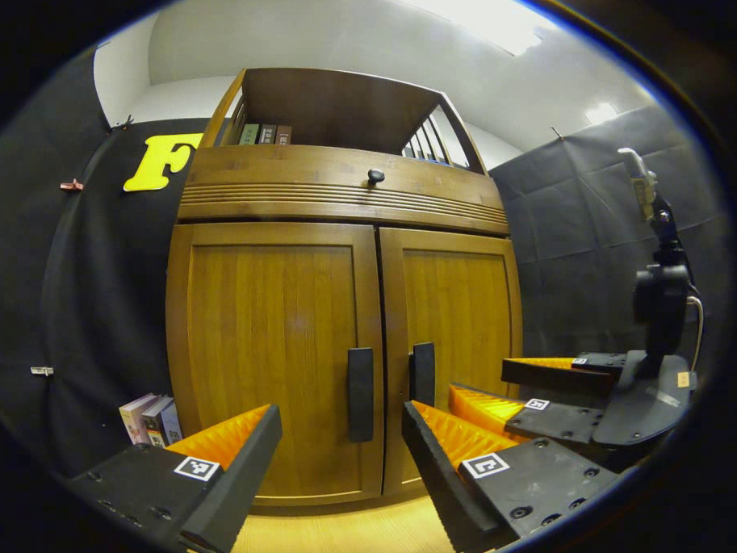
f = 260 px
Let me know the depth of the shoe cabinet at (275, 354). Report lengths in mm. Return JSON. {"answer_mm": 293}
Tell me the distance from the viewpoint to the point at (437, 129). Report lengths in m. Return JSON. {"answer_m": 0.660}
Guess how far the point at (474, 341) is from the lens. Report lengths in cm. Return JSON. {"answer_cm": 38.1}
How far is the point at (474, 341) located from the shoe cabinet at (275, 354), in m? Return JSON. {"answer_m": 0.300}
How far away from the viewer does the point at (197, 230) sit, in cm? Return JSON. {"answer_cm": 28.2}
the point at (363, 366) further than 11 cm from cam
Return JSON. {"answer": true}
